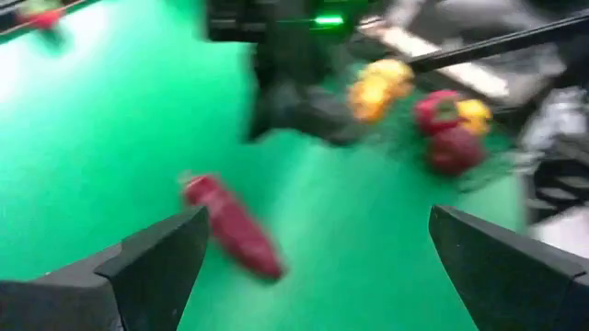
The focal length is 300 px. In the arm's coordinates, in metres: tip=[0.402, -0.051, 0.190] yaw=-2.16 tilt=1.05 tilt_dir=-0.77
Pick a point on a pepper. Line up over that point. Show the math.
Pepper: pixel (237, 228)
Where the gripper would land: (242, 327)
Gap right in the image ≈ -0.016 m
Gap up in the image ≈ 0.080 m
Image right, in the arm's axes = (cos(yaw), sin(yaw)) = (cos(-2.16), sin(-2.16)) = (-0.556, -0.831)
Image up, in the arm's axes = (-sin(yaw), cos(yaw)) = (0.831, -0.556)
Move = gap right × image right + gap up × image up = -0.016 × (-0.556, -0.831) + 0.080 × (0.831, -0.556) = (0.075, -0.031) m
Target = tip + move = (0.402, -0.051) + (0.075, -0.031) = (0.477, -0.082) m
Length of the move = √(0.075² + (-0.031)²) = 0.081 m
Lined up before the move (within 0.02 m)? 0.081 ≥ 0.02, so no
